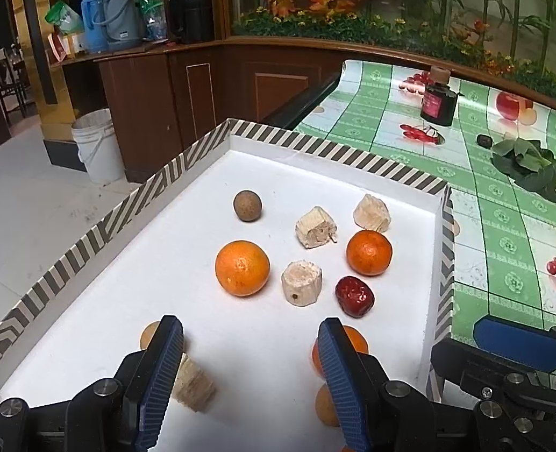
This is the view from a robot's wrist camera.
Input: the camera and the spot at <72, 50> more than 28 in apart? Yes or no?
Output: Yes
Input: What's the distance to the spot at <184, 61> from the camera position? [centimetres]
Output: 124.6 cm.
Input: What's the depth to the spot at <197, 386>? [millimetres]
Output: The camera is 139 mm from the spot at <197, 386>.
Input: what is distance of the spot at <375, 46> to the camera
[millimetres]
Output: It's about 1126 mm away.
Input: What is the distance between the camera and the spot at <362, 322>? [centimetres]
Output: Close to 20.0 cm.
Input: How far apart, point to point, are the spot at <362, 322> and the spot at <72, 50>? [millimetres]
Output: Roughly 1873 mm in a straight line.
